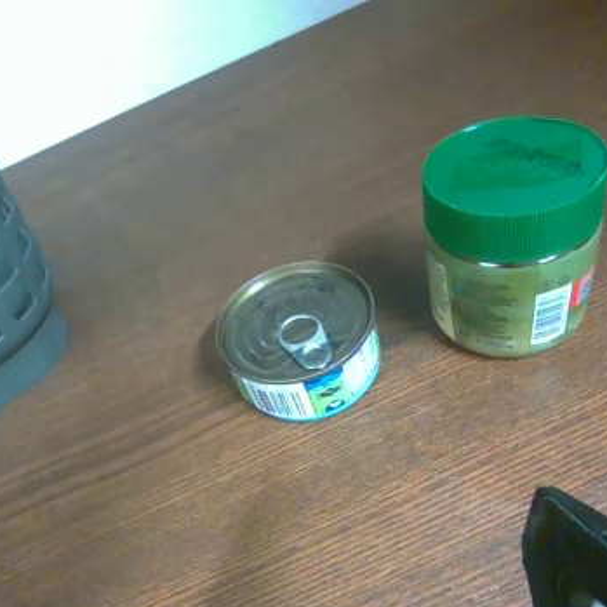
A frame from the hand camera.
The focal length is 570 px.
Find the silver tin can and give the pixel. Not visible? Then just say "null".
(296, 340)

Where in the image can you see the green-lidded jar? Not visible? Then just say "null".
(512, 235)

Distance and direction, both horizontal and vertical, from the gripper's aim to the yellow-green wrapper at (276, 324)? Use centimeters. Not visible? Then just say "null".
null

